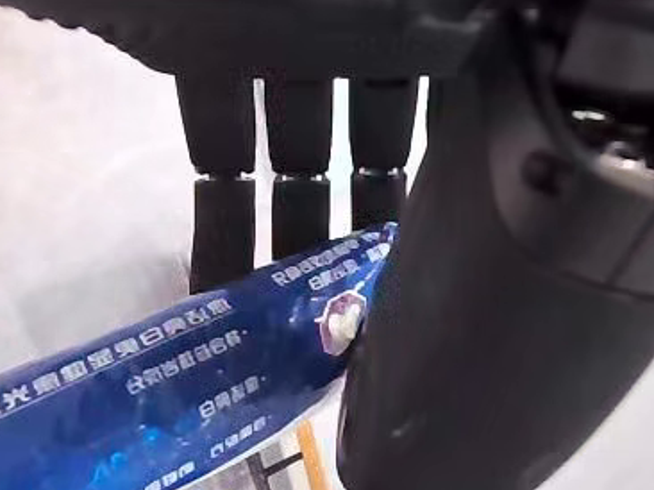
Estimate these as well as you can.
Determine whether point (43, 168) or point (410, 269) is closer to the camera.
Point (410, 269), by the look of it.
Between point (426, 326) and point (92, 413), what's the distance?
approx 56 mm
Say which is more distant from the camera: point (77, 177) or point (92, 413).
Point (77, 177) is more distant.
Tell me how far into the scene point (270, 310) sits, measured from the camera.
Point (270, 310) sits about 103 mm away.
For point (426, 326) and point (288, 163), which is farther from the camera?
point (288, 163)
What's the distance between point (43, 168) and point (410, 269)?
385 mm or so.
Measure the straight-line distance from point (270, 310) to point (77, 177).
The distance is about 344 mm.
